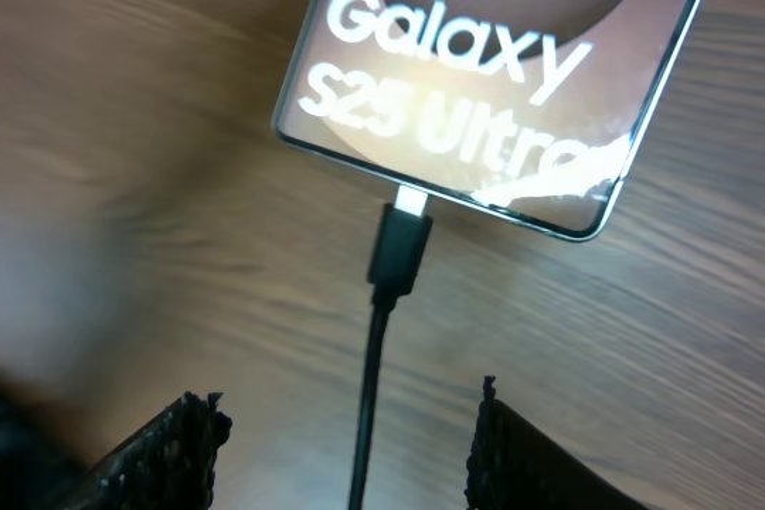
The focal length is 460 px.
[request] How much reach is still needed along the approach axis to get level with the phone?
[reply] ~0.027 m
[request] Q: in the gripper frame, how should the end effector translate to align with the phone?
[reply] right: 0.026 m; up: 0.061 m
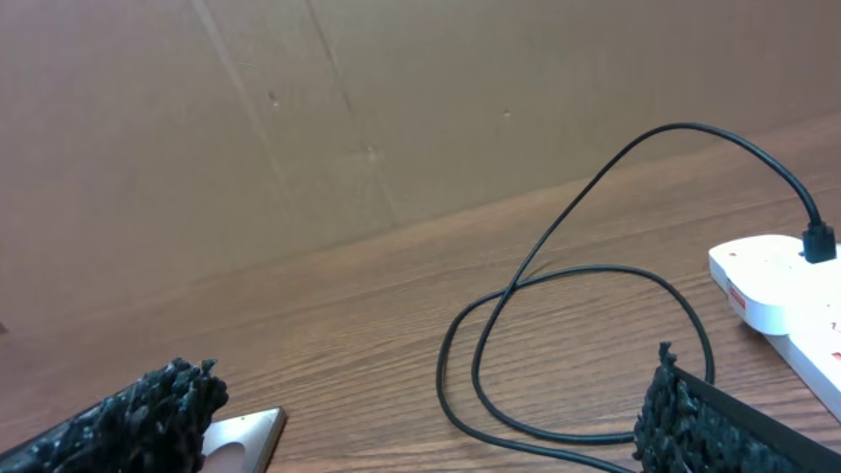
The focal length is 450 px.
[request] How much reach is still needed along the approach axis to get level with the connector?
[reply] ~0.158 m
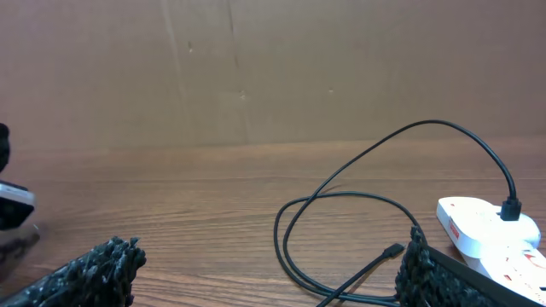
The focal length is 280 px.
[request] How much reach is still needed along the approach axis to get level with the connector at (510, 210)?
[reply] ~0.145 m
